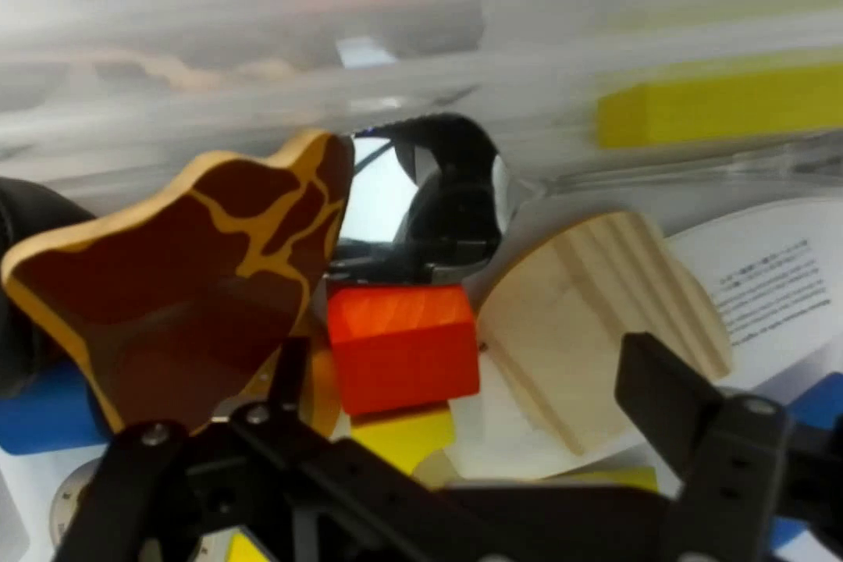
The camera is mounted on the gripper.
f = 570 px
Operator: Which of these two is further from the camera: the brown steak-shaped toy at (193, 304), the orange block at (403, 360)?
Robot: It would be the orange block.
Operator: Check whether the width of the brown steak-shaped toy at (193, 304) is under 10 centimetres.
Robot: Yep
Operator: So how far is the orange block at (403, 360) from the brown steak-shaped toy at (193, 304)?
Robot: Somewhere around 6.2 centimetres.
